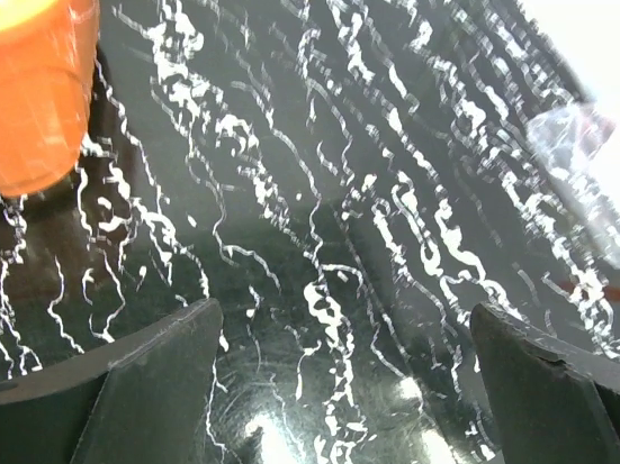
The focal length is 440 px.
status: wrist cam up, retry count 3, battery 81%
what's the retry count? The retry count is 3.
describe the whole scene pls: The view looks down at a dark, glossy surface covered in white veining, with bright reflections near the bottom. A dark gripper finger comes in from each lower side with nothing held between them. Part of an orange object is at the top left, and there's some clear crinkled plastic near a white area on the right.
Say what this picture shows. Two dark gripper fingers are over a black surface with white marble-like veins, with an orange object at the top left and clear crinkled plastic at the right.
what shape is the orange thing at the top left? Rounded, like a cup
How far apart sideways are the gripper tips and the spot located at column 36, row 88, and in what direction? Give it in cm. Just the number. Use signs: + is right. -18.5
